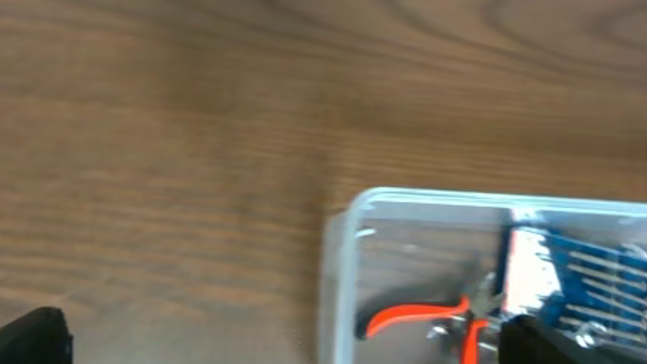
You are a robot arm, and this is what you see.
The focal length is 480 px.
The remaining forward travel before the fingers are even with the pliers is 19.0 cm.
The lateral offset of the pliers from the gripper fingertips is 13.4 cm to the right.
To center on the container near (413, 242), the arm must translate right.
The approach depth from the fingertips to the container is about 22.8 cm.
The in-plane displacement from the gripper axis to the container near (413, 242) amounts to 9.5 cm to the right and 13.7 cm down.
